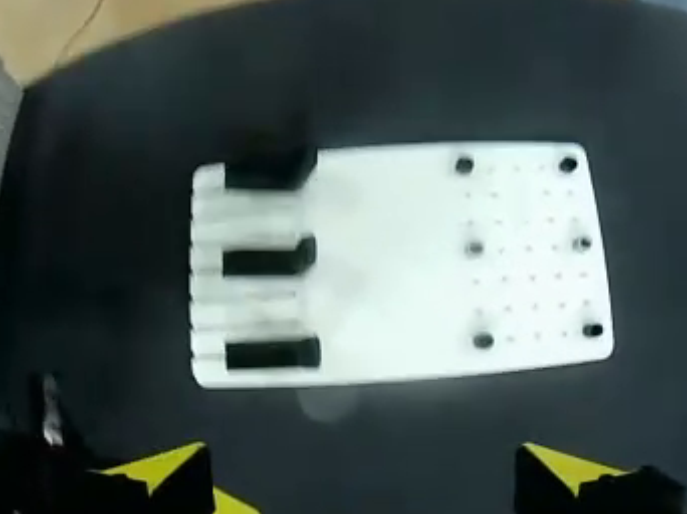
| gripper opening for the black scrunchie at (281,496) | not in the image |
